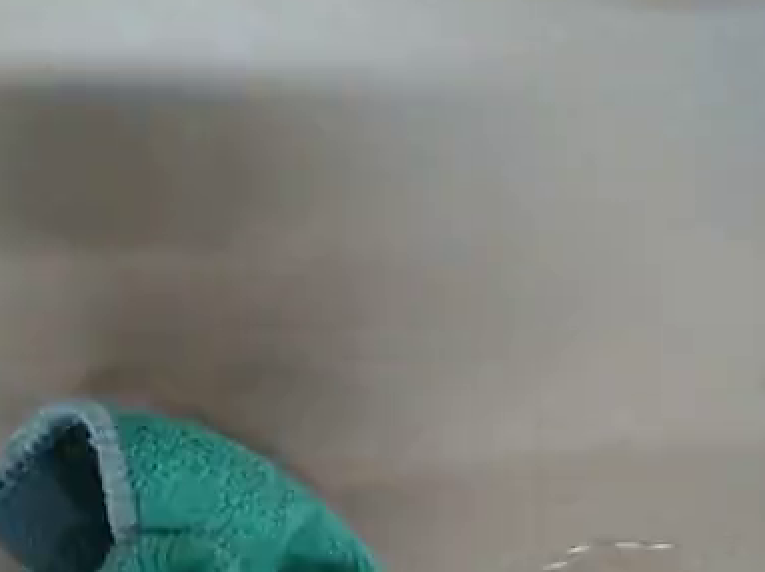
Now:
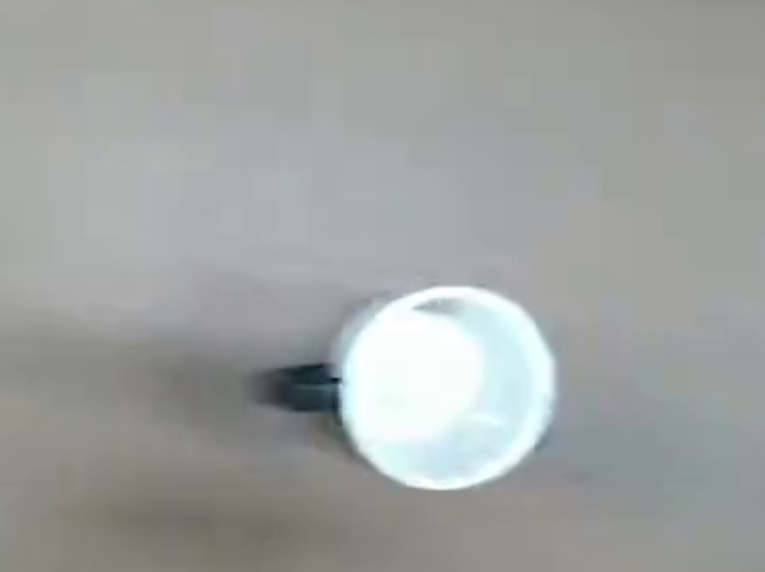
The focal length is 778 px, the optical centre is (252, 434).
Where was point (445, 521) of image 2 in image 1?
out of view
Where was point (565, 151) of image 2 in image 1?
out of view
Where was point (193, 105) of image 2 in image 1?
out of view
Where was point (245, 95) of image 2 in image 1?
out of view
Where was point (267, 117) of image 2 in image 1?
out of view
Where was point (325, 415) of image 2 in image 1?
out of view
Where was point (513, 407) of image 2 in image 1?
out of view
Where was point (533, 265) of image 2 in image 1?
out of view
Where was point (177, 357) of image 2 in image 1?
out of view
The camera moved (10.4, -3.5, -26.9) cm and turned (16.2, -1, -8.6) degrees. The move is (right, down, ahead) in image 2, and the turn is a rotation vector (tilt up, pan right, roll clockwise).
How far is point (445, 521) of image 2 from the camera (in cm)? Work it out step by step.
In image 1: out of view, so can't triangulate
Estimated depth ≈ 45.6 cm
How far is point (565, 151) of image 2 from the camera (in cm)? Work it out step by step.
In image 1: out of view, so can't triangulate
Estimated depth ≈ 41.7 cm
